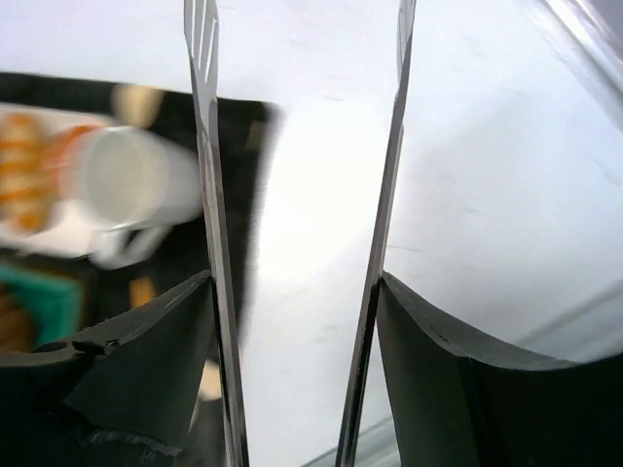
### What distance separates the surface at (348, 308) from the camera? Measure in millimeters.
Depth: 388 mm.

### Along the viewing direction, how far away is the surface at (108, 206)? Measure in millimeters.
324 mm.

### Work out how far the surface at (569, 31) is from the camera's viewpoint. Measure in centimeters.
The surface at (569, 31) sits about 34.9 cm away.

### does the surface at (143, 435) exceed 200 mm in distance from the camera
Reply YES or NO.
NO.

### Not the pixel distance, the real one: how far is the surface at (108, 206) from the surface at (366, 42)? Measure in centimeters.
About 29.1 cm.

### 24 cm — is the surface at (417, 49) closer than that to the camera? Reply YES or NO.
NO.

